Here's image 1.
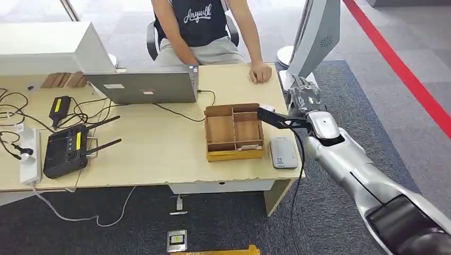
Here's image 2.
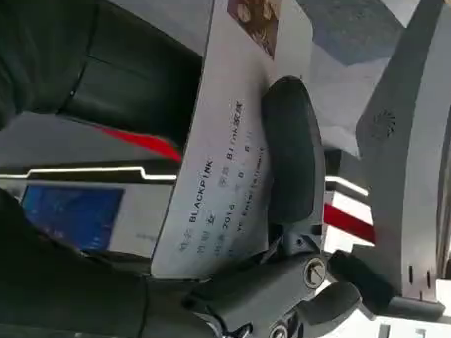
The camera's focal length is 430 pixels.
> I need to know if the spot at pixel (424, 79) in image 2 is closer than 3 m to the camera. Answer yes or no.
Yes.
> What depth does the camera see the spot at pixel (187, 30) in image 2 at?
2.12 m, roughly.
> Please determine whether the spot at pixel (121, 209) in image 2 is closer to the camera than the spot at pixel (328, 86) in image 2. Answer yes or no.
No.
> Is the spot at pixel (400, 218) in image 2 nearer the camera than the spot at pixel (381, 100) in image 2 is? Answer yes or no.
Yes.
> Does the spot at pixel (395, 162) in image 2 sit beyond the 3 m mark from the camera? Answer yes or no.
No.
